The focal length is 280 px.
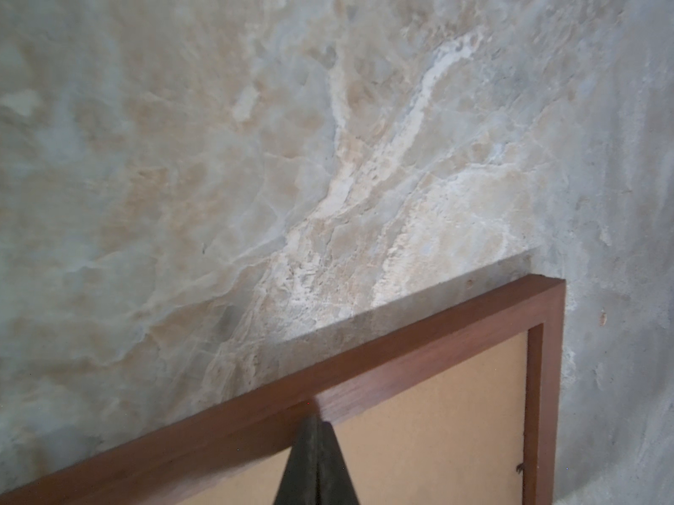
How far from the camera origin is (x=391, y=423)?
0.387 ft

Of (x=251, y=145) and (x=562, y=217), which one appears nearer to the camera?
(x=251, y=145)

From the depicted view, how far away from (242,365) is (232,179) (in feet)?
0.189

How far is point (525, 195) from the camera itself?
137mm

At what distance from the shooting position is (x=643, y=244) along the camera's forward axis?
18.8cm

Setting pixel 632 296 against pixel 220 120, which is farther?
pixel 632 296

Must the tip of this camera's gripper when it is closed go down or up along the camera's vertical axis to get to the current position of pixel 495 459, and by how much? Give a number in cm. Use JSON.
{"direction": "down", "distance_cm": 5.1}

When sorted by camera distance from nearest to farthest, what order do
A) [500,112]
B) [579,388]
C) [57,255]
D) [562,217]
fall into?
1. [57,255]
2. [500,112]
3. [562,217]
4. [579,388]

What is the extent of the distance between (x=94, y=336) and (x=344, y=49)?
4.33 inches

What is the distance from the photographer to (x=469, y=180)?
0.400 feet

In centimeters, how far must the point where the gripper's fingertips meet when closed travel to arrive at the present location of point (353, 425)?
2.4

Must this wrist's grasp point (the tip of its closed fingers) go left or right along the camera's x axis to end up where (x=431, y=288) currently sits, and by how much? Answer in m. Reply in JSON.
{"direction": "right", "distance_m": 0.048}

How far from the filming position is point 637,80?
0.515ft

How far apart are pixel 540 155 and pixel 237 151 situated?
0.435 feet

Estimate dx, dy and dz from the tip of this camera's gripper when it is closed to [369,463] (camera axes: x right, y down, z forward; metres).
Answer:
(0.022, 0.027, 0.024)

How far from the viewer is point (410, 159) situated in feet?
0.356

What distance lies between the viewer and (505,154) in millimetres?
128

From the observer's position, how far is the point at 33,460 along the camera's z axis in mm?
71

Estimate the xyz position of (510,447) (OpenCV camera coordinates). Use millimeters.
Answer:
(95, 101, 161)

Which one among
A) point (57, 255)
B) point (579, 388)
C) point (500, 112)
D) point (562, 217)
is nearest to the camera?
point (57, 255)

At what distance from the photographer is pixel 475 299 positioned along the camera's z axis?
0.132m

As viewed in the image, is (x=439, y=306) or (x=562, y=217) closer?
(x=439, y=306)

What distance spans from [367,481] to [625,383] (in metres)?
0.210

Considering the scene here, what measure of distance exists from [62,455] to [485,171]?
0.572 feet

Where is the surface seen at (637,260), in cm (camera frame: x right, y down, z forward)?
(18.2, 0.5, 18.9)

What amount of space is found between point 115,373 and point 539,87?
187 millimetres

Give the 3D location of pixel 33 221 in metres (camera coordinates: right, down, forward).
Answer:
(-0.077, -0.007, 0.065)
